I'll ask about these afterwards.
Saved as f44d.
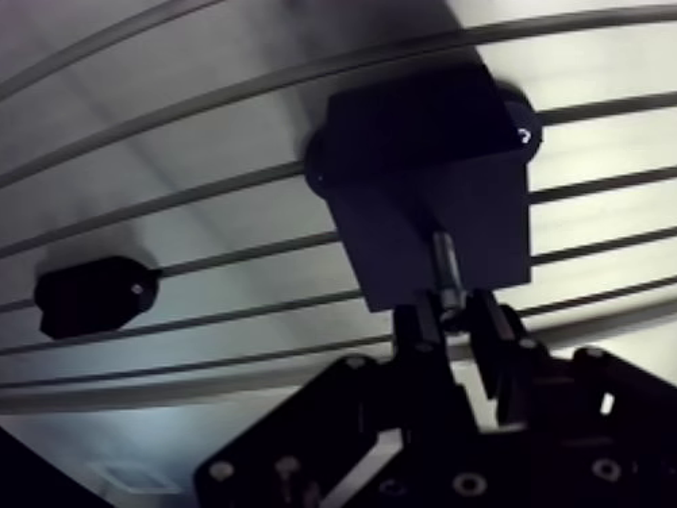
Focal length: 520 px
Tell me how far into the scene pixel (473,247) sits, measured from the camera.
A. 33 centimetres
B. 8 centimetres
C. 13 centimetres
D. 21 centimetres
D.

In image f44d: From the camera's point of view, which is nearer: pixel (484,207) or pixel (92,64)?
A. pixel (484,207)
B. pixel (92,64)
A.

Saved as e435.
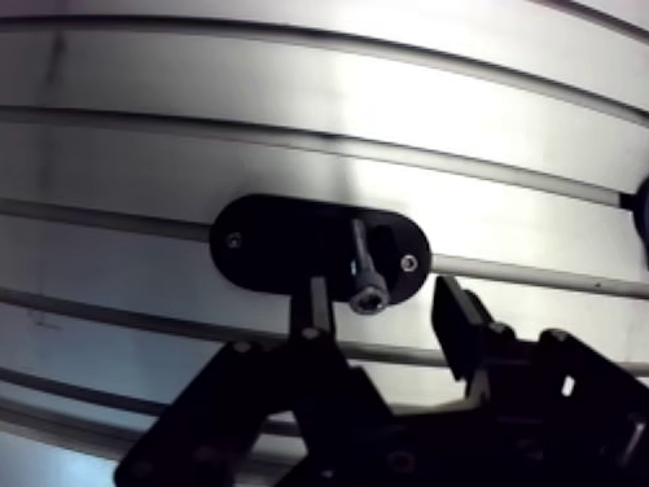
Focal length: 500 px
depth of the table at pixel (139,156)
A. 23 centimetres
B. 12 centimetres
A.

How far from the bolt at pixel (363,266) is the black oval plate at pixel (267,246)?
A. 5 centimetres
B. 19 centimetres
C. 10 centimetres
A.

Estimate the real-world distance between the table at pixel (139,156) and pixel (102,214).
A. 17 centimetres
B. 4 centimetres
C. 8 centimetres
B.

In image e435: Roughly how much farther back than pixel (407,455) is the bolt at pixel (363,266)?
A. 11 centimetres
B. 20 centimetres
A.

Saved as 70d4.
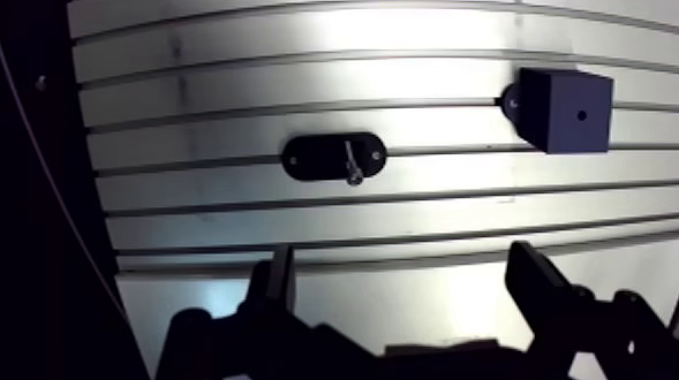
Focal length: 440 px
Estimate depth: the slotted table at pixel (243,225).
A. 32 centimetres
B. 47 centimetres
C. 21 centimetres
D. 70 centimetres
B.

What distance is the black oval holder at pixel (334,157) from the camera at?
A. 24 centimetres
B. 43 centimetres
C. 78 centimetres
B.

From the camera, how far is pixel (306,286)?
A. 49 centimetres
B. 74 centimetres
A.

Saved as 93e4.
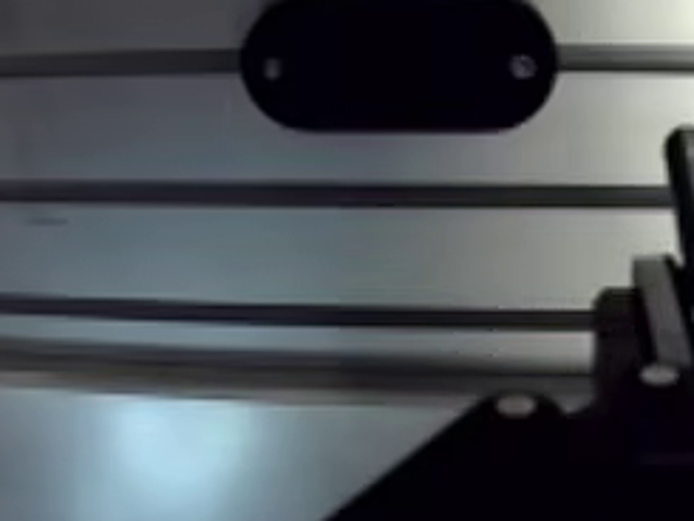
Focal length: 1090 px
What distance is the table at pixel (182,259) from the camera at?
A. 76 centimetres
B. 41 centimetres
B.

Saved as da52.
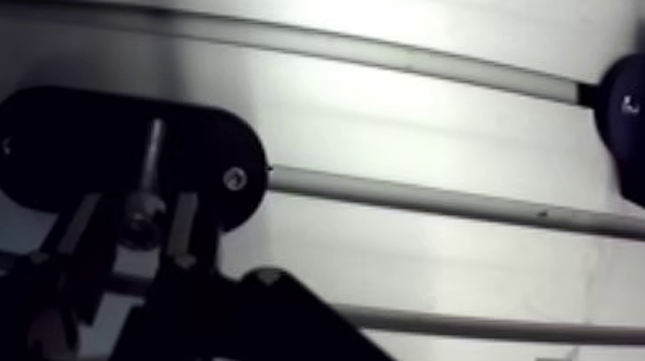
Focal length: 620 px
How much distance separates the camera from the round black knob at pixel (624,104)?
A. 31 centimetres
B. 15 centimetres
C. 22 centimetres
C.

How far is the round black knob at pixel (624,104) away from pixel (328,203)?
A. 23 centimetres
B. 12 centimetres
B.

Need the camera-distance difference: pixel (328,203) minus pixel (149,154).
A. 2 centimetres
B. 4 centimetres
B.

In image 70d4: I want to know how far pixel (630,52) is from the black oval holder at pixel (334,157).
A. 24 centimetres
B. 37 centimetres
B.

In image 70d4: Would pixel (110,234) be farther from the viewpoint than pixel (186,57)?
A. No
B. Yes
B.

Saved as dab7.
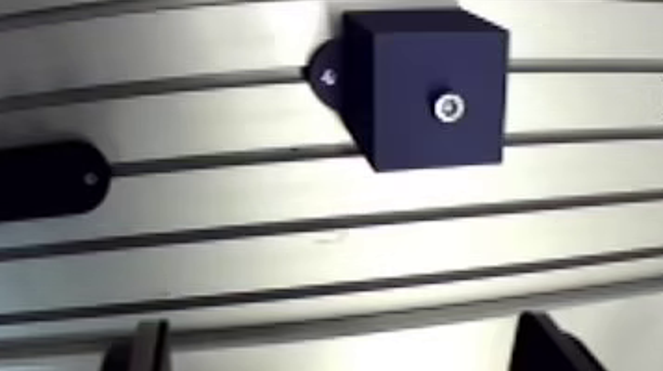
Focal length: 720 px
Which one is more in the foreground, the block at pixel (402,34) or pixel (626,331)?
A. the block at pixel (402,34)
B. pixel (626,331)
A.

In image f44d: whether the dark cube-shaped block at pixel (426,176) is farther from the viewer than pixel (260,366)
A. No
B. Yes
A.

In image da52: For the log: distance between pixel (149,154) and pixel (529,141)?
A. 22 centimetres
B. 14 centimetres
B.

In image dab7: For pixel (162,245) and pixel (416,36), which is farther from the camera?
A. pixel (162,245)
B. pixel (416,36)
A.

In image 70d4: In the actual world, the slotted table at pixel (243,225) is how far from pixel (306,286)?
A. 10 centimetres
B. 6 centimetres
A.

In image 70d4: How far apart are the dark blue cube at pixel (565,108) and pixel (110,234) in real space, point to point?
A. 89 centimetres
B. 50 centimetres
B.

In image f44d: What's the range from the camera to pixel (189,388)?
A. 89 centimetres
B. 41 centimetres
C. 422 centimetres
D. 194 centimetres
B.

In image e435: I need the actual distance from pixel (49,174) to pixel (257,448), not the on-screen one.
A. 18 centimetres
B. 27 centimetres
A.

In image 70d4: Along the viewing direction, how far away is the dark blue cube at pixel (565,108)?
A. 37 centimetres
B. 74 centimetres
A.

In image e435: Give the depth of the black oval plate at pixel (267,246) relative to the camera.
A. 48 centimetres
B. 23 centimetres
B.

